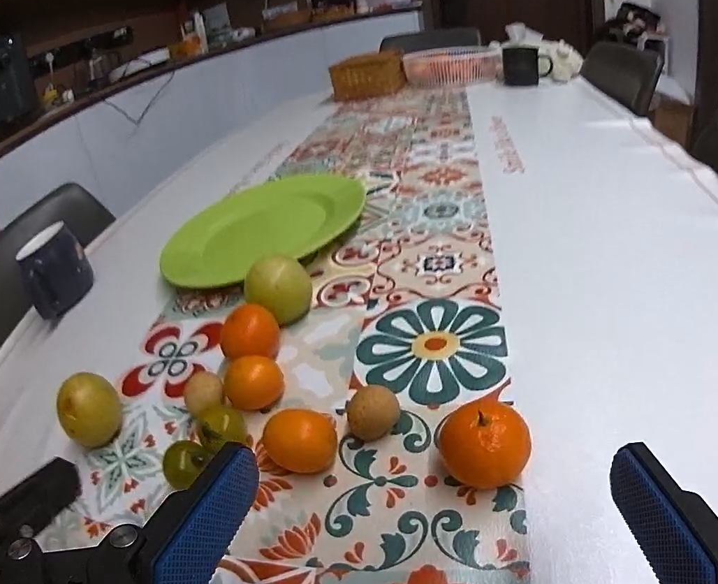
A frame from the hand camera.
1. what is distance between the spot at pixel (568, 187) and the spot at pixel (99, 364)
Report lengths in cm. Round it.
48cm
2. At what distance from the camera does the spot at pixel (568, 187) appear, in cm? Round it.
40cm
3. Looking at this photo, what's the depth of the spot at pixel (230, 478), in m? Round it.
0.10m
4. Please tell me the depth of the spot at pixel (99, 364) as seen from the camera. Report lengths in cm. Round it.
33cm
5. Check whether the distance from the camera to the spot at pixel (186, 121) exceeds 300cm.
no
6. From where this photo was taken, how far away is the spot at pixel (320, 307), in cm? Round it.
32cm
